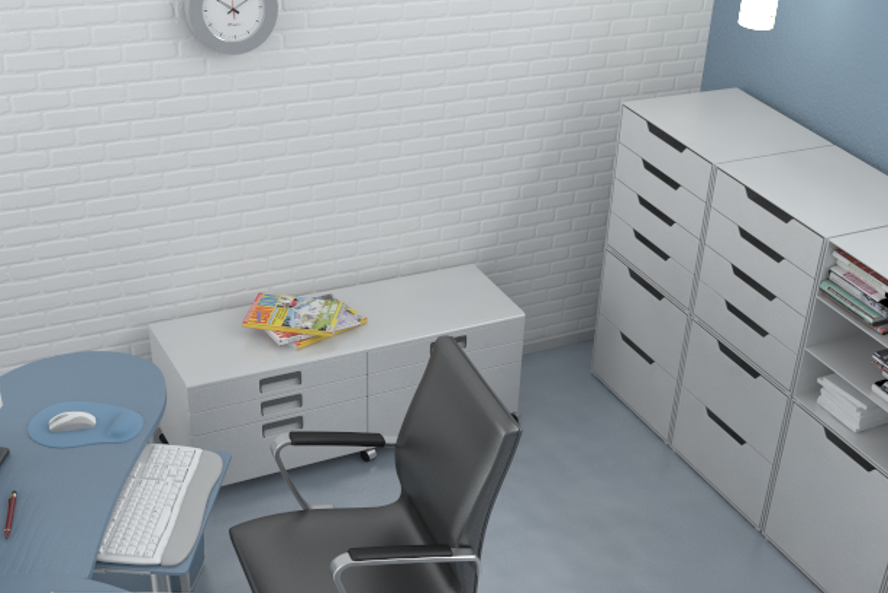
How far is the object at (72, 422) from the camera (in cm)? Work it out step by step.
Endpoints: (48, 423), (96, 418)
Physical span ≈ 12.4 cm
Span in pixels = sqrt((96 - 48)^2 + (423 - 418)^2) = 48 px
Focal length ≈ 1280 px
Distance from the camera = focal length * physical span / span in pixels = 1280 * 12.4 / 48 = 330.7 cm
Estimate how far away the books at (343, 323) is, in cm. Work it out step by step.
Endpoints: (288, 344), (362, 314)
Physical span ≈ 27.6 cm
Span in pixels = sqrt((362 - 288)^2 + (344 - 314)^2) = 80 px
Distance from the camera = focal length * physical span / span in pixels = 1280 * 27.6 / 80 = 441.6 cm
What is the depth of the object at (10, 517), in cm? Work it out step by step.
Endpoints: (14, 491), (6, 537)
Physical span ≈ 11.1 cm
Span in pixels = sqrt((14 - 6)^2 + (537 - 491)^2) = 47 px
Distance from the camera = focal length * physical span / span in pixels = 1280 * 11.1 / 47 = 302.3 cm
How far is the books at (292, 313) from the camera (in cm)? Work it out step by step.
Endpoints: (250, 307), (338, 318)
Physical span ≈ 30.3 cm
Span in pixels = sqrt((338 - 250)^2 + (318 - 307)^2) = 89 px
Distance from the camera = focal length * physical span / span in pixels = 1280 * 30.3 / 89 = 435.8 cm
